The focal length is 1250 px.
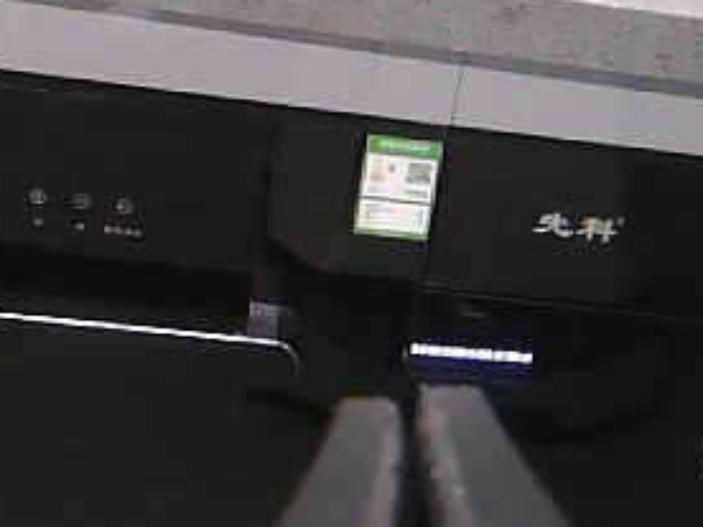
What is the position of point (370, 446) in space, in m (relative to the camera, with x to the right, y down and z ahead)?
(0.002, 0.015, 0.104)

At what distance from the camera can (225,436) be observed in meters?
0.82

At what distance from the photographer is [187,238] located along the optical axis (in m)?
0.75

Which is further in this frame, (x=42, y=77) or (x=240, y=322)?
(x=240, y=322)

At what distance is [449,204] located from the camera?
0.74 m

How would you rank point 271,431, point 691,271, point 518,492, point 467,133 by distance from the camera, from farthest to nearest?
point 271,431 → point 691,271 → point 467,133 → point 518,492

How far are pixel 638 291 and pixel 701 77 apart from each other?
5.83 inches

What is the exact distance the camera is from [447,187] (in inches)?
28.97

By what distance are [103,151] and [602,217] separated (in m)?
0.29

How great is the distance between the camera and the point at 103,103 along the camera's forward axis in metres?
0.71

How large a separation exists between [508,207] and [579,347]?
0.11m

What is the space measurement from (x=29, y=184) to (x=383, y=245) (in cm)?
20.7

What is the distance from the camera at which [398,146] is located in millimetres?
723

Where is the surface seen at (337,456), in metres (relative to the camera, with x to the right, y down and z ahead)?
(-0.001, 0.016, 0.103)

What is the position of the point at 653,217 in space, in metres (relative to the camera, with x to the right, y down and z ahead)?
(0.180, -0.027, 0.747)

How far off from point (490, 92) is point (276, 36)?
12.4 centimetres

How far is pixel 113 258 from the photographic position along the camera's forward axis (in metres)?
0.76

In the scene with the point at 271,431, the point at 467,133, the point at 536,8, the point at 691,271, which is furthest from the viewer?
the point at 271,431

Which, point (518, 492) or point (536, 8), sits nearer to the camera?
point (518, 492)

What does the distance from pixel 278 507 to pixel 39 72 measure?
1.076 ft

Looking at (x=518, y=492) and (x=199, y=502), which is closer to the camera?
(x=518, y=492)

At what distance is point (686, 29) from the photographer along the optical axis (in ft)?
2.21

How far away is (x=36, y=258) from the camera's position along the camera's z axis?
0.75m
